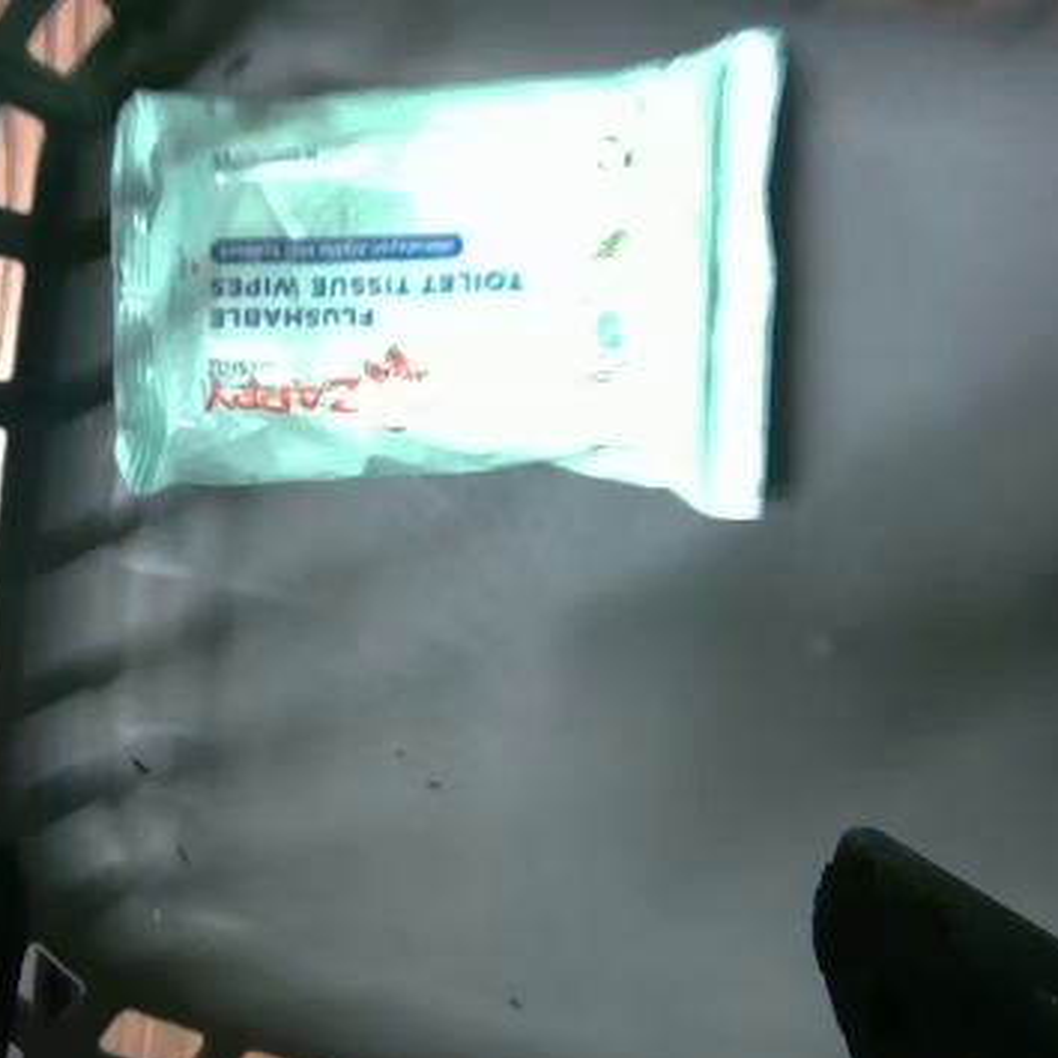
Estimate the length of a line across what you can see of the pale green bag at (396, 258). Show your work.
Real size ≈ 12.8 cm
Opposite edges: (114, 247), (771, 274)
Apparent size = √((771 − 114)² + (274 − 247)²) = 658 px
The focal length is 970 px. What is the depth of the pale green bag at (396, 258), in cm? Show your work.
Distance from the camera = focal length × real size / apparent size = 970 × 12.8 / 658 = 18.9 cm
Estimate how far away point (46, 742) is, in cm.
23.3
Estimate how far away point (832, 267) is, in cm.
18.6
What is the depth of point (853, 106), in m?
0.180
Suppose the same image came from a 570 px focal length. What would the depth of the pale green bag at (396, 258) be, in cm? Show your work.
Distance from the camera = focal length × real size / apparent size = 570 × 12.8 / 658 = 11.1 cm
